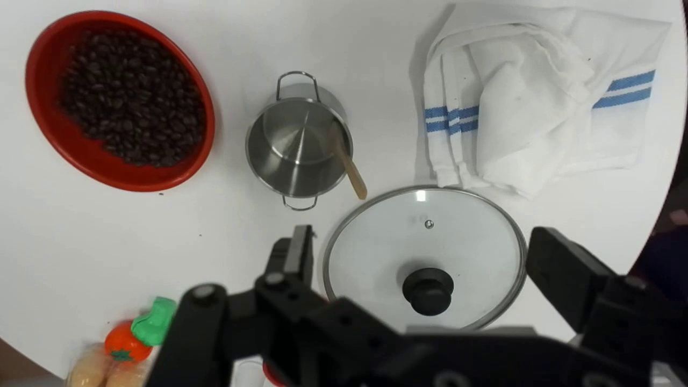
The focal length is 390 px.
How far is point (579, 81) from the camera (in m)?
0.333
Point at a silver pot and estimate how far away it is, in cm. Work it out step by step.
Location: (294, 164)
Edge pixels: (259, 179), (338, 101)
Size in the image = √((338 - 259)² + (179 - 101)²) = 111 px
Real size ≈ 10.8 cm
Depth = focal length · real size / size in the image = 390 · 10.8 / 111 = 37.9 cm
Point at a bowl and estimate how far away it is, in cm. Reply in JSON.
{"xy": [132, 178], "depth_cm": 39.6}
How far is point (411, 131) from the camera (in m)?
0.406
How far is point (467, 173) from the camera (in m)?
0.408
